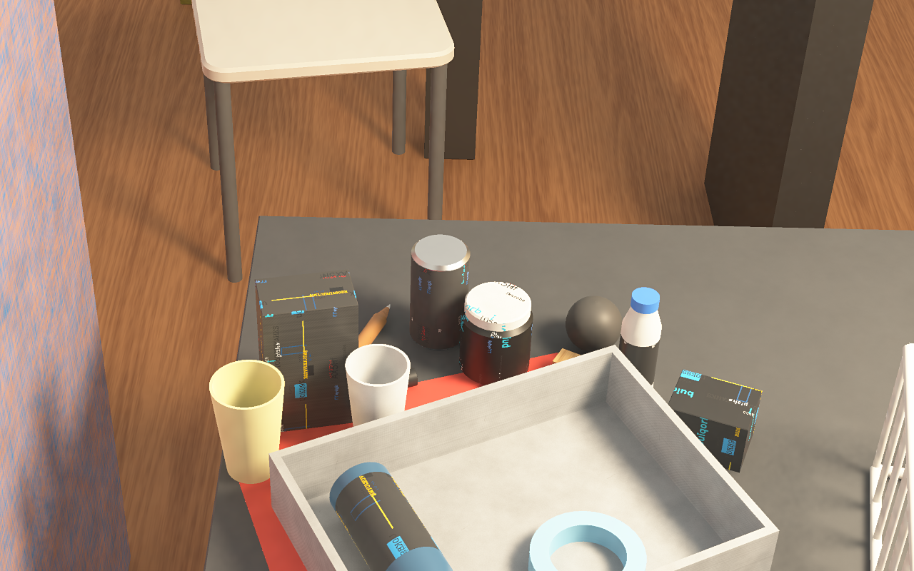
1. Determine whether the box @ 309,343 is positioned at a distance of less than 4 meters from the camera.
Options: Yes | No
Yes
2. Determine whether the cup @ 376,382 is positioned at a distance of less than 3.7 meters from the camera.
Options: Yes | No
Yes
3. Determine whether the jar @ 495,332 is positioned at a distance of less than 0.8 meters from the camera.
Options: Yes | No
No
4. Determine whether the spot at pixel 457,407 is positioned at a distance of less than 4 meters from the camera.
Options: Yes | No
Yes
5. Determine whether the spot at pixel 258,396 is positioned at a distance of less than 4 meters from the camera.
Options: Yes | No
Yes
